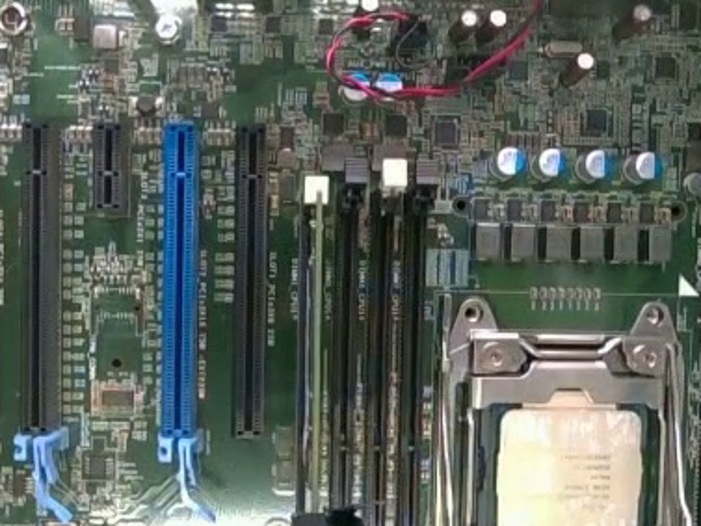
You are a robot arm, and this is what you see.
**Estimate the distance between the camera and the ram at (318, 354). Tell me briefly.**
About 8.5 in from the camera.

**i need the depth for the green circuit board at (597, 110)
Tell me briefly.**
It's about 9.0 in away.

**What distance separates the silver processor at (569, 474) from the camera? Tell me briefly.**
It's about 8.6 in away.

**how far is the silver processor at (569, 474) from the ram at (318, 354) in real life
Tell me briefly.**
About 3.3 in apart.

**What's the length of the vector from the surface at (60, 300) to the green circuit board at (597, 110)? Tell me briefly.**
Straight line: 6.7 in.

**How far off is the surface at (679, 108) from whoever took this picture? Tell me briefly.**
The surface at (679, 108) sits about 9.1 in away.

